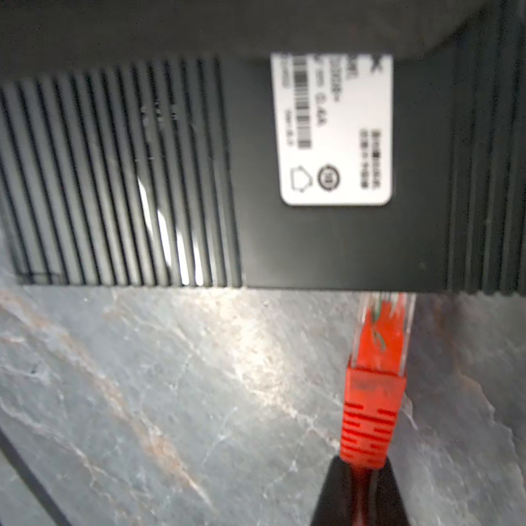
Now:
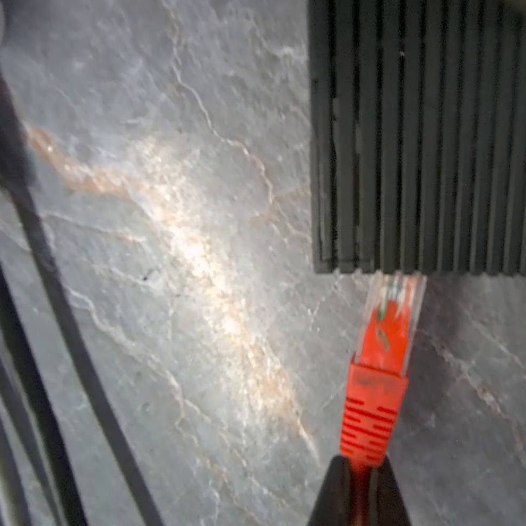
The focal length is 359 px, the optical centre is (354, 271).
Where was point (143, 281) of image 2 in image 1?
[32, 374]
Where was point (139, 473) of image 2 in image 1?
out of view
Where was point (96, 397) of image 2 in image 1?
[23, 470]
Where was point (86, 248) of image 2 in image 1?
out of view
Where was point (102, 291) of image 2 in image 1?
[3, 385]
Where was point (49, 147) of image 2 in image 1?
out of view
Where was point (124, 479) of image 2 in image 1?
out of view
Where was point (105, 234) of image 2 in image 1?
out of view
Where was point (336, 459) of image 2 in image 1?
on the gripper
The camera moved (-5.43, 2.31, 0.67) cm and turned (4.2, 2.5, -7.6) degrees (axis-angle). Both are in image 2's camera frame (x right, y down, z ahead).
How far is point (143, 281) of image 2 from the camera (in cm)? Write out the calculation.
In image 1: (32, 374)
Lens distortion: small, but non-square pixels can throw off triangulation
Depth by eye: about 10.6 cm
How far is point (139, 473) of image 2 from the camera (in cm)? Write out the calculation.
In image 1: out of view, so can't triangulate
Depth by eye: about 12.0 cm
